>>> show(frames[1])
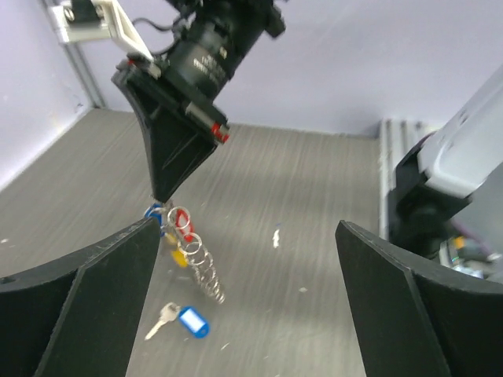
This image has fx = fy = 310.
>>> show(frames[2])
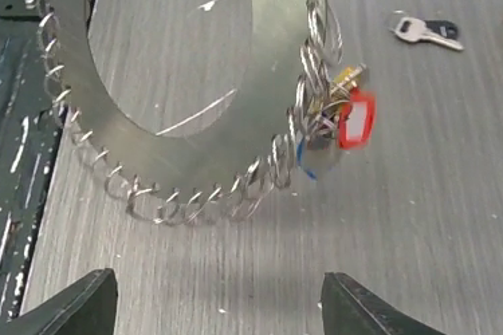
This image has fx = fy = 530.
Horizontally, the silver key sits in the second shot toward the right.
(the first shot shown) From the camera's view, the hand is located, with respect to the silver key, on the right.
